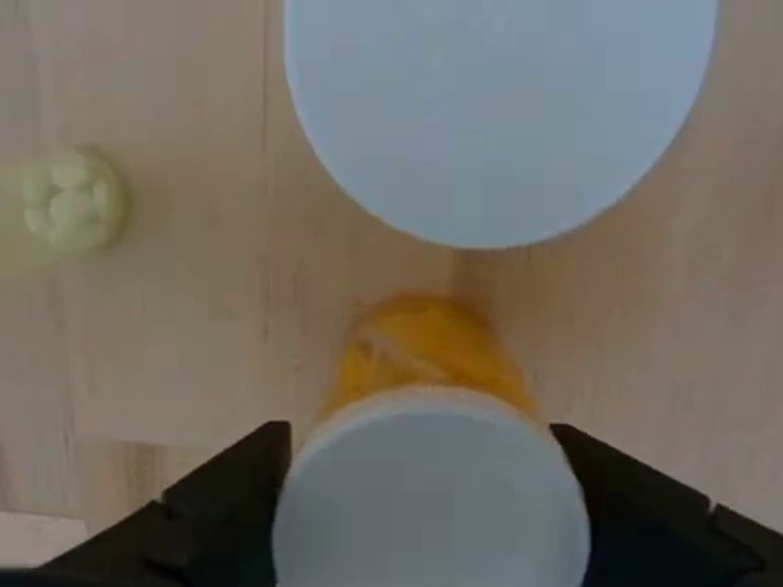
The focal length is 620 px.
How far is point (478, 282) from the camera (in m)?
0.14
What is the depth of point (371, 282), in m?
0.14
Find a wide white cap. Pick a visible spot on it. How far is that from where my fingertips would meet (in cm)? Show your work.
Where the fingertips would meet: at (423, 460), depth ~ 11.0 cm
Wide white cap: at (496, 108), depth ~ 6.6 cm
Forward = object depth - fingertip depth = 6.6 - 11.0 = -4.4 cm
Right of the fingertips ~ 0.4 cm
Down from the fingertips ~ -4.5 cm
Total distance = sqrt(forward**2 + right**2 + down**2) = sqrt((-4.4)**2 + 0.4**2 + (-4.5)**2) = 6.3 cm
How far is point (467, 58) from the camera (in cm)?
6.5
